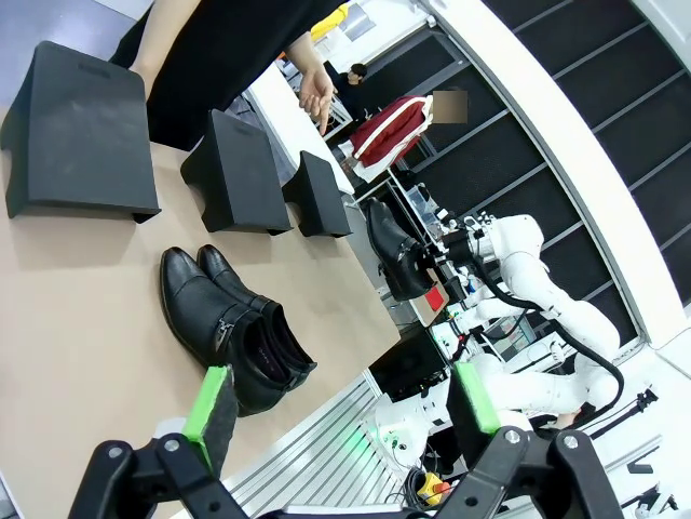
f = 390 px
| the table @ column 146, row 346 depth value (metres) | 0.45 |
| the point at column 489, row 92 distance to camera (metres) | 4.25 |
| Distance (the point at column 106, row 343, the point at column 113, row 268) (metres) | 0.11 |
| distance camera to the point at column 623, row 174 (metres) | 3.56 |
